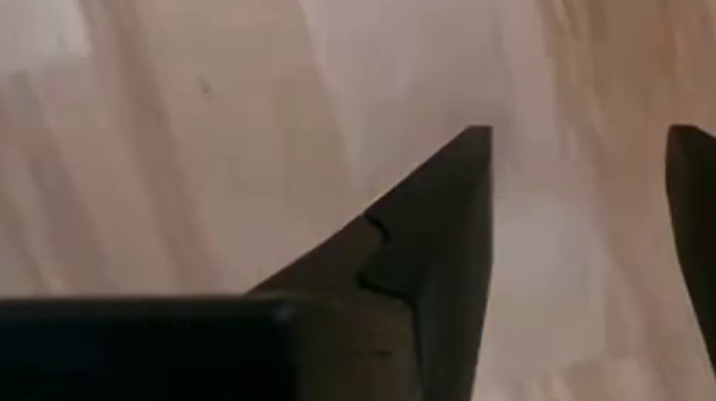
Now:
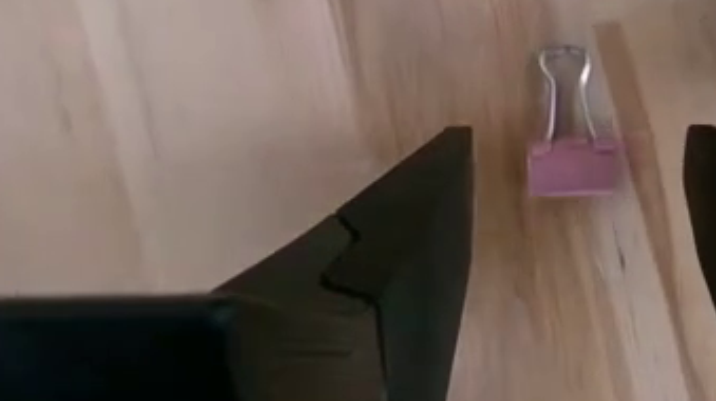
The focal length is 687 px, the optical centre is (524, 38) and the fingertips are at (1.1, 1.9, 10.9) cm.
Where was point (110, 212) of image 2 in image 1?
[283, 6]
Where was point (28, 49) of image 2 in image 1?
out of view
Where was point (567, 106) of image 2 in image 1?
out of view
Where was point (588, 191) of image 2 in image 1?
out of view
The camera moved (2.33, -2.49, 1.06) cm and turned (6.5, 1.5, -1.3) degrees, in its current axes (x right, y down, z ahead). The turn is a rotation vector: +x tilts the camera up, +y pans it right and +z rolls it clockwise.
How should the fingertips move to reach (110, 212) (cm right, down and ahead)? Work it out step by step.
Match in image 1: (283, 6)
Lens distortion: small
Corrected for the turn = (283, 6) rotated by (-6.5, -1.5, 1.3) degrees = (262, 78)
Disparity in x = 262 - 110 = 152 px
Pixels from centre = 262 - 524 = -262 px
Depth = (focal length * move right - pixels from centre * move ahead) / disparity = (687 * 2.33 - (-262) * 1.06) / 152 = (1600.71 - (-277.72)) / 152 = 1878.43 / 152 = 12.4 cm
Right of the camera = (x - centre x) * depth / focal length = (110 - 524) * 12.4 / 687 = -7.5 cm
Down from the camera = (y - centre y) * depth / focal length = (212 - 38) * 12.4 / 687 = 3.1 cm
From the fingertips = (right, down, depth) - fingertips = (-7.5, 3.1, 12.4) - (1.1, 1.9, 10.9) = (-8.6, 1.2, 1.5) cm
Would the fingertips close on that exact spot? no
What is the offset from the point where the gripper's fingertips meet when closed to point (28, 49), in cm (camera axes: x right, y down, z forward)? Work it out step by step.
Match in image 1: out of view, so can't triangulate
Estimated depth ~ 12.2 cm
Right of the camera = (x - centre x) * depth / focal length = (28 - 524) * 12.2 / 687 = -8.8 cm
Down from the camera = (y - centre y) * depth / focal length = (49 - 38) * 12.2 / 687 = 0.2 cm
From the fingertips = (right, down, depth) - fingertips = (-8.8, 0.2, 12.2) - (1.1, 1.9, 10.9) = (-9.9, -1.7, 1.3) cm
Would the fingertips close on that exact spot? no
